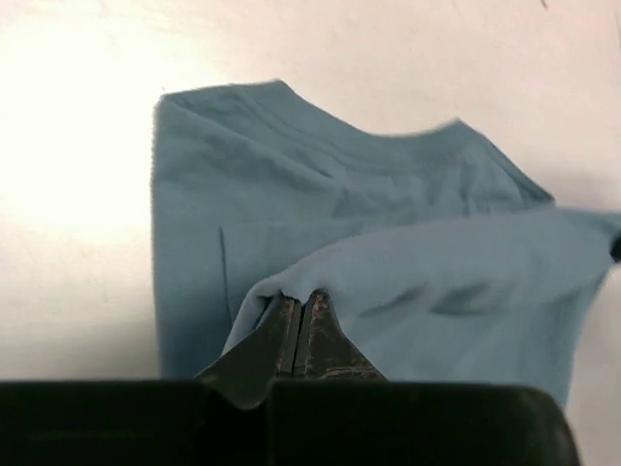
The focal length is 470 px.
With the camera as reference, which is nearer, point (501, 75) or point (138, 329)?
point (138, 329)

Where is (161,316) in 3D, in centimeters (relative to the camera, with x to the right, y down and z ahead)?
(-7.9, 4.5, 25.2)

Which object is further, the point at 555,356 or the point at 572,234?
the point at 555,356

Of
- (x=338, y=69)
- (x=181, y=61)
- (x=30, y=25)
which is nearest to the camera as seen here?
(x=30, y=25)

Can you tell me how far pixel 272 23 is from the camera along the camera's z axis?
0.933ft

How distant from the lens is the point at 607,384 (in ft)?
1.394

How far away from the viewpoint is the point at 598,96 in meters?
0.425

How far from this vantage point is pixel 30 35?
23.0cm

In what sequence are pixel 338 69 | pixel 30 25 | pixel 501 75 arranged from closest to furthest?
pixel 30 25 < pixel 338 69 < pixel 501 75

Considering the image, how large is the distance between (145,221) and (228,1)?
0.134 metres

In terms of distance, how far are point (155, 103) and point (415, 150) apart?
0.172 meters

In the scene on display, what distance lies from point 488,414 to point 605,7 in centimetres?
52.6

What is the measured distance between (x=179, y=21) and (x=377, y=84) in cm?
13.0

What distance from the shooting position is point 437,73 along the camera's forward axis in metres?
0.340

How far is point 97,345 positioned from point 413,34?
28.2cm

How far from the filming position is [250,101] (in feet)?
0.909

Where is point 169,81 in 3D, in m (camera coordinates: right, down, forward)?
(-0.075, -0.082, 0.258)

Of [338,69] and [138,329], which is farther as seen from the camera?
[338,69]

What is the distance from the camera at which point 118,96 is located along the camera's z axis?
24.6cm

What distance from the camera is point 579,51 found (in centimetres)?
41.4

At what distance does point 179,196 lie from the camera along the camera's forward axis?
0.849 feet

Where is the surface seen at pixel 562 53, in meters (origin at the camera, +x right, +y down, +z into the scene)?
(0.218, -0.155, 0.404)

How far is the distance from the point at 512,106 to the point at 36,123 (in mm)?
330
